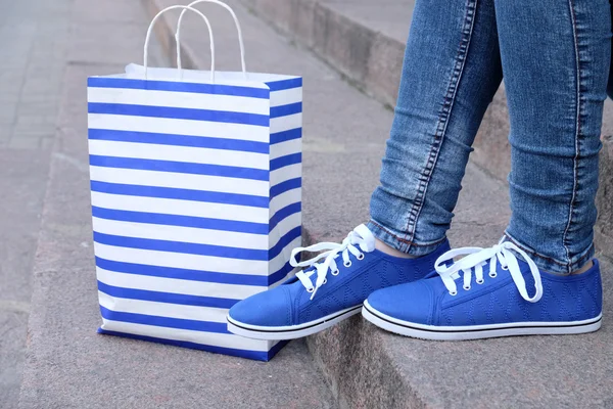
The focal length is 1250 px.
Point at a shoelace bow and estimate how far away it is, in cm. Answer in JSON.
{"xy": [483, 260], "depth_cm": 135.9}
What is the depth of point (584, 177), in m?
1.287
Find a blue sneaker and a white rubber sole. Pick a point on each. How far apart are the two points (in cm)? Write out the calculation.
Blue sneaker: at (488, 300), depth: about 134.1 cm
White rubber sole: at (476, 329), depth: about 134.0 cm
Offset across the image: about 3.4 cm
Depth offset = 134.1 - 134.0 = 0.1 cm
Straight-line distance = sqrt(offset across the image^2 + depth offset^2) = sqrt(3.4^2 + 0.1^2) = 3.4 cm
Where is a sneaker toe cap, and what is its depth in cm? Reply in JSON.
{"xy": [405, 302], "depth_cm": 134.4}
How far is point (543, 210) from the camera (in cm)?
130.7
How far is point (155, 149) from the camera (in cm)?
152.5
